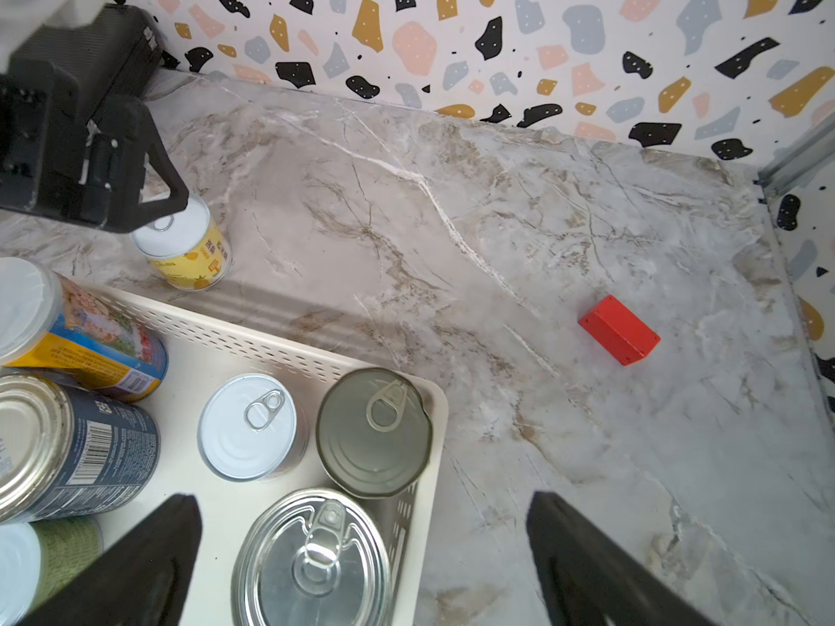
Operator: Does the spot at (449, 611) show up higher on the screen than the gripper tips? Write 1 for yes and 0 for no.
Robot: 0
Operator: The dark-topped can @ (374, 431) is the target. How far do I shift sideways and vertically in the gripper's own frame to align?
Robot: 0.4 cm to the right, then 7.4 cm down
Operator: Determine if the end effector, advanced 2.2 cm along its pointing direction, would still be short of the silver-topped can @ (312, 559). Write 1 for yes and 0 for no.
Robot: 1
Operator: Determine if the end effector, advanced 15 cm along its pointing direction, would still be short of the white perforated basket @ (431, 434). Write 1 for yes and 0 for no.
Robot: 0
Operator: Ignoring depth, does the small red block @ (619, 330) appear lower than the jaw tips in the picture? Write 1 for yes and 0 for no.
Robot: 0
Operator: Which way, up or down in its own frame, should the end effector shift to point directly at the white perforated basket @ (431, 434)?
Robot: down
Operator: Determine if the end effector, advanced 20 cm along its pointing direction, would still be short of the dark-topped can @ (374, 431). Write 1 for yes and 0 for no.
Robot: 0
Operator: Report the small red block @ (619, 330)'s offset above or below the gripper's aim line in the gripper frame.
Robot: 7.7 cm down
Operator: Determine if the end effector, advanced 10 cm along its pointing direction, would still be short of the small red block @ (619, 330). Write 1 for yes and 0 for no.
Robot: 1
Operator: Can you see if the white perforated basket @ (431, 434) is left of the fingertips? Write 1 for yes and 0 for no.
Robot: 0
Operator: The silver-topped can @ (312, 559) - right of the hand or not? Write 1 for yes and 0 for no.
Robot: 0
